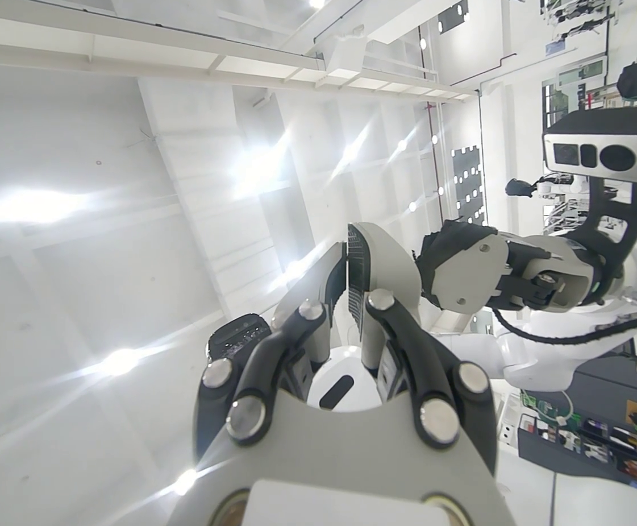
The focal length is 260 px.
1. What's the range from the camera to the spot at pixel [111, 118] (feet)? Use a full sentence.
The camera is separated from the spot at pixel [111, 118] by 7.5 feet.
2. What distance separates the spot at pixel [548, 76] from the camera (feet)? Use a full sentence.
The camera sees the spot at pixel [548, 76] at a depth of 13.8 feet.
3. I want to know how far the spot at pixel [282, 204] is from the camera. In feet, please. Use a full sentence.
The spot at pixel [282, 204] is at a depth of 11.3 feet.
4. What distance separates the spot at pixel [157, 446] from the camera (feet)? Use a full sentence.
In this image, the depth of the spot at pixel [157, 446] is roughly 9.5 feet.
5. When you look at this photo, can you tell me which of the two, the spot at pixel [96, 459] or the spot at pixel [608, 22], is positioned farther away from the camera that took it? Use a full sentence.
Between the spot at pixel [96, 459] and the spot at pixel [608, 22], the greater distance from the camera belongs to the spot at pixel [608, 22].
